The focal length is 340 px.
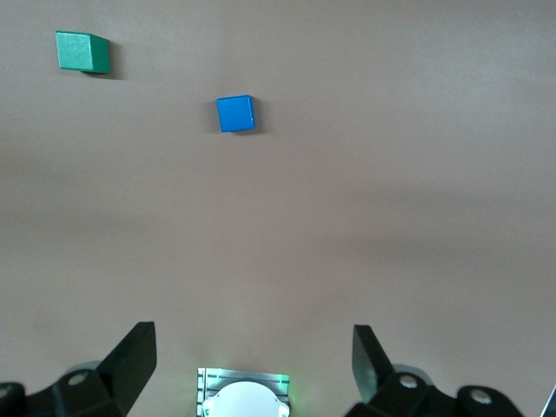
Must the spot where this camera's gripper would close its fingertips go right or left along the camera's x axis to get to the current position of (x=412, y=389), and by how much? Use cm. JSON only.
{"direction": "right", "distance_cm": 5.1}

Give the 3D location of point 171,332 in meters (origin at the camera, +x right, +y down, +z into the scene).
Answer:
(-0.218, 0.246, 0.671)

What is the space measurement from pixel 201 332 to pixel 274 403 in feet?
0.712

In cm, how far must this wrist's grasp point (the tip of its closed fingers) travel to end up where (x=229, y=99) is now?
40.1

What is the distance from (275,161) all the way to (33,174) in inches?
16.47

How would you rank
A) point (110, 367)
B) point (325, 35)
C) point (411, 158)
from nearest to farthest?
point (110, 367), point (325, 35), point (411, 158)

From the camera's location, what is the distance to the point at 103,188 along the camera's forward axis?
1.910 feet

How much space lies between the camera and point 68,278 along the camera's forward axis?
24.99 inches

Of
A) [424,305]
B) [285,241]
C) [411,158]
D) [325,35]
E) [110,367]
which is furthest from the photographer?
[424,305]

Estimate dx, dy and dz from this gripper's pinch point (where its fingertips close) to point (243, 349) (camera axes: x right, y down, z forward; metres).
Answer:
(-0.064, 0.226, 0.521)

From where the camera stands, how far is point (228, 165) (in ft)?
1.873

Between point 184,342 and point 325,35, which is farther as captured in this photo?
point 184,342

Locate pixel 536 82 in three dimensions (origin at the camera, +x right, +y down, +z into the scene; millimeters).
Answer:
(409, -202, 531)

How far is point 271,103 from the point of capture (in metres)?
0.540

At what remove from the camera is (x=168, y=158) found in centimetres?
56.7

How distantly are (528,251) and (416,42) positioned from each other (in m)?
0.434

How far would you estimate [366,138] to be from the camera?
55.8 cm

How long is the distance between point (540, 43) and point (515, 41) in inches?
1.52

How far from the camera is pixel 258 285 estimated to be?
64.0cm

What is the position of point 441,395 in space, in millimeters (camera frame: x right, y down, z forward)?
(52, 59, 106)

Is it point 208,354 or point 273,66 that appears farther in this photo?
point 208,354

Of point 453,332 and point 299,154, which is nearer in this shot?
point 299,154

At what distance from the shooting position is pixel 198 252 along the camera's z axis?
61.9 centimetres

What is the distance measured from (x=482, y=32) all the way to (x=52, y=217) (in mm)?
778

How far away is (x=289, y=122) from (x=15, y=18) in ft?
1.444

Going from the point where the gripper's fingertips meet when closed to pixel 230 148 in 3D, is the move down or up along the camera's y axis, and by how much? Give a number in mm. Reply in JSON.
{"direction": "up", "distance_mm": 163}

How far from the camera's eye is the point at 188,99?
1.765ft
